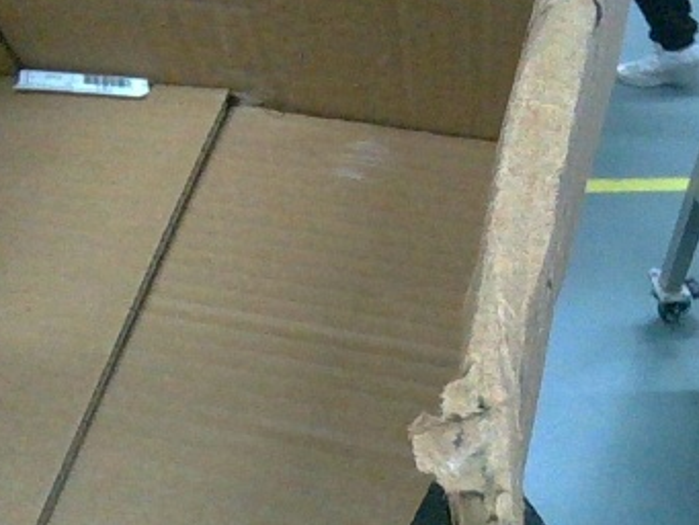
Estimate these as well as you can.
How far away does the white sticker strip located at (78, 81) sit from the point where this was shot in cm?
Answer:
38.5
From where this photo was taken, how far away is the spot at (29, 226) in cm?
Answer:
34.5
Please tell me the depth of the spot at (25, 521) as seen from the camera. Answer in cm.
Answer:
27.2
how far past the spot at (466, 464) is the spot at (372, 3), depth-wise
Answer in cm.
Answer:
22.1
